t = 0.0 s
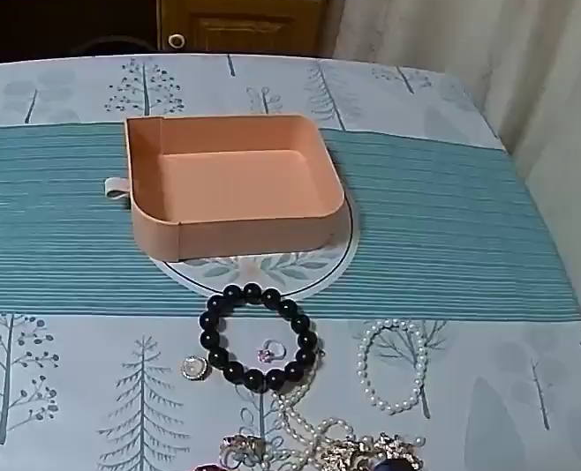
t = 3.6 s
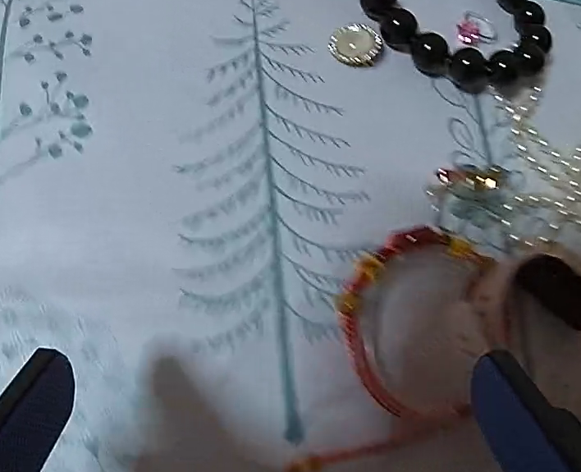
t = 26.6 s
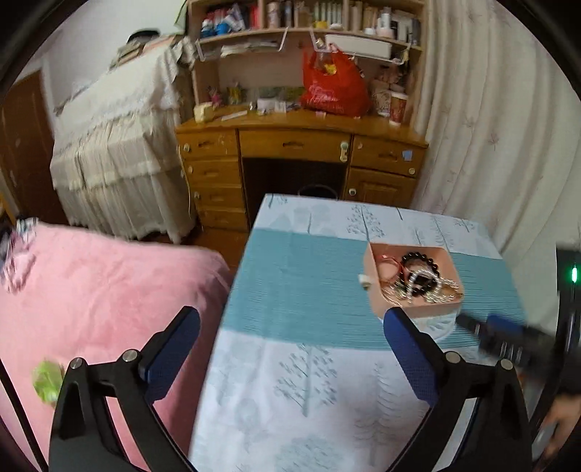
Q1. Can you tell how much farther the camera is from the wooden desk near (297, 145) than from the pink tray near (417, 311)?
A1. My estimate is 59.1 cm.

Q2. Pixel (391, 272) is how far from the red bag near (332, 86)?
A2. Straight line: 84.6 cm.

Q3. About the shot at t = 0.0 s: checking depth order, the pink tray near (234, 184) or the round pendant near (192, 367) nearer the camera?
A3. The round pendant is closer to the camera.

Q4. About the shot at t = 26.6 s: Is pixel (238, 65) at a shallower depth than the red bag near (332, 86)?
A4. Nope.

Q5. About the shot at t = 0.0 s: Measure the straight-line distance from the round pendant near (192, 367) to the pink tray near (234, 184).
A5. It's about 19.1 cm.

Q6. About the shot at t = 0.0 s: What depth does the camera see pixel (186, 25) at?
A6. It's 107.4 cm away.

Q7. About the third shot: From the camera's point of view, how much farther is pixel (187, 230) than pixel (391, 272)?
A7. 91.3 cm farther.

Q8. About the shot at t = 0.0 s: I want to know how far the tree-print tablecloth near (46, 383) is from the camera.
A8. That's 35.3 cm.

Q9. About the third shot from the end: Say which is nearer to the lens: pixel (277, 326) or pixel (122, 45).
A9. pixel (277, 326)

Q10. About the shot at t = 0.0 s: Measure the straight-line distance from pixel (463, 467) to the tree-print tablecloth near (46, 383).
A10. It's about 32.3 cm.

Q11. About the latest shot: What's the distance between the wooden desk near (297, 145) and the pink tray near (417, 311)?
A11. The distance is about 82.1 cm.

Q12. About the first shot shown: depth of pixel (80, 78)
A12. Looks like 58.2 cm.

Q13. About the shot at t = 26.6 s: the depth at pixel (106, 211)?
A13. Roughly 114.6 cm from the viewpoint.

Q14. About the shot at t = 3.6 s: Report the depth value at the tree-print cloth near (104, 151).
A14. It's roughly 16.3 cm from the lens.

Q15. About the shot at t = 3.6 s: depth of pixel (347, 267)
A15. I'd say 16.3 cm.

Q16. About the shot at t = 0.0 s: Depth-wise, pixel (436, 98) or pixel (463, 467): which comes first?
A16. That would be pixel (463, 467).

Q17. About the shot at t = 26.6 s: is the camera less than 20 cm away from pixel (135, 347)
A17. Nope.

